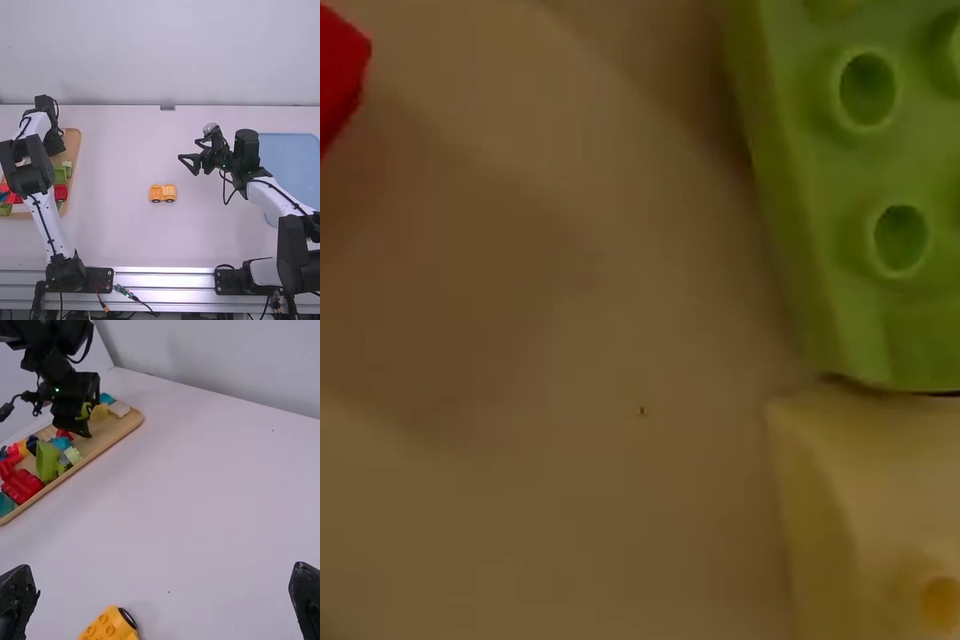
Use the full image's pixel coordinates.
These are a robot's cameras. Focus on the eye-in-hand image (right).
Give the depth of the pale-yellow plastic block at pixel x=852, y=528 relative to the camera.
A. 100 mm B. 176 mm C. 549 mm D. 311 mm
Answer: A. 100 mm
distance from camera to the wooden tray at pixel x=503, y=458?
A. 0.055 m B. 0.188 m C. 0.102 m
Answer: C. 0.102 m
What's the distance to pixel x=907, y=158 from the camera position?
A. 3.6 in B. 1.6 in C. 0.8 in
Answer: A. 3.6 in
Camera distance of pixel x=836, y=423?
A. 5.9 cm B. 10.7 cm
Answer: B. 10.7 cm
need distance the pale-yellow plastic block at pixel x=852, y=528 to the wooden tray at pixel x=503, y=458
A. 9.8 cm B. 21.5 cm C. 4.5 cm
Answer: C. 4.5 cm
